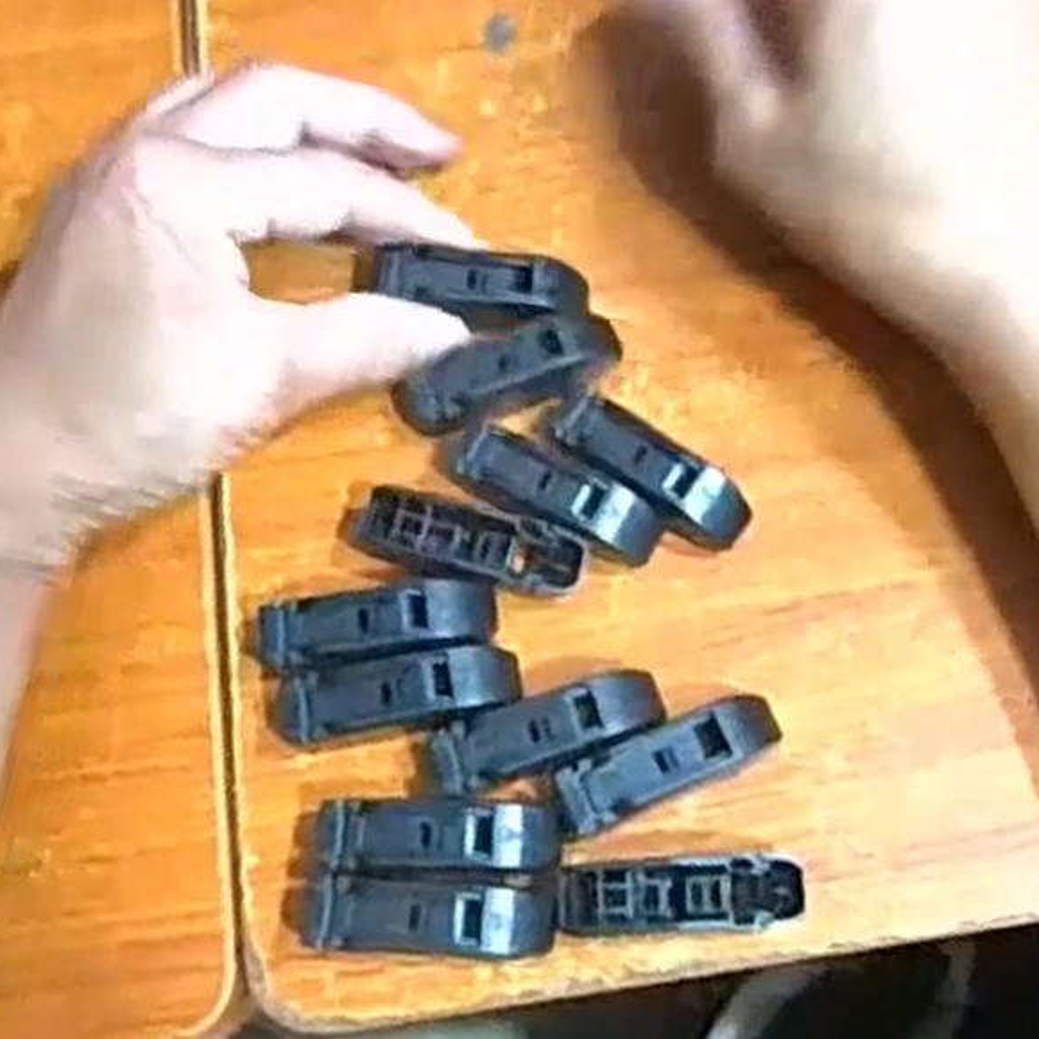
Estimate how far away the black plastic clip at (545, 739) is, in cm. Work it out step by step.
Endpoints: (425, 771), (660, 693)
Real size ~ 5.9 cm
Size in the image = sqrt((660 - 425)**2 + (771 - 693)**2) = 248 px
Focal length ~ 1420 px
Distance from the camera = focal length * real size / size in the image = 1420 * 5.9 / 248 = 33.8 cm
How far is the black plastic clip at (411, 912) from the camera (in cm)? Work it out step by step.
Endpoints: (298, 911), (555, 926)
Real size ~ 5.9 cm
Size in the image = sqrt((555 - 298)**2 + (926 - 911)**2) = 257 px
Distance from the camera = focal length * real size / size in the image = 1420 * 5.9 / 257 = 32.6 cm
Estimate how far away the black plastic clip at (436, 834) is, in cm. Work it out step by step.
Endpoints: (311, 836), (560, 833)
Real size ~ 5.8 cm
Size in the image = sqrt((560 - 311)**2 + (836 - 833)**2) = 249 px
Distance from the camera = focal length * real size / size in the image = 1420 * 5.8 / 249 = 33.1 cm
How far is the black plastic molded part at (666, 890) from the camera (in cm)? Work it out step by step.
Endpoints: (558, 901), (805, 890)
Real size ~ 5.7 cm
Size in the image = sqrt((805 - 558)**2 + (901 - 890)**2) = 247 px
Distance from the camera = focal length * real size / size in the image = 1420 * 5.7 / 247 = 32.8 cm
